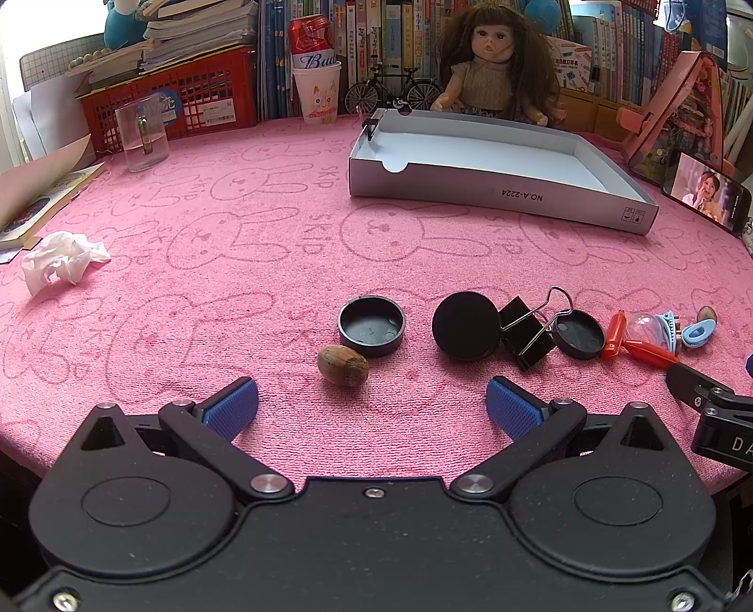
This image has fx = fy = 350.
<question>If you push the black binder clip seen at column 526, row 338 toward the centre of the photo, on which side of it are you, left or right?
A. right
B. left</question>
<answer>A</answer>
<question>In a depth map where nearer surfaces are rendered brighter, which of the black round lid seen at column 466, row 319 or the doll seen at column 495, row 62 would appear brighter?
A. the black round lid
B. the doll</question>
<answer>A</answer>
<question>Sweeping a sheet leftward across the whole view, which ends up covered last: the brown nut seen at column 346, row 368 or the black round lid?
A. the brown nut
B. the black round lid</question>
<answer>A</answer>
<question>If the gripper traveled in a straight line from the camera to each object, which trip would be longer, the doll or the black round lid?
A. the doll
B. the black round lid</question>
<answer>A</answer>
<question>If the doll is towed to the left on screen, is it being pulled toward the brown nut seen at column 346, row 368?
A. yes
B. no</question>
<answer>A</answer>
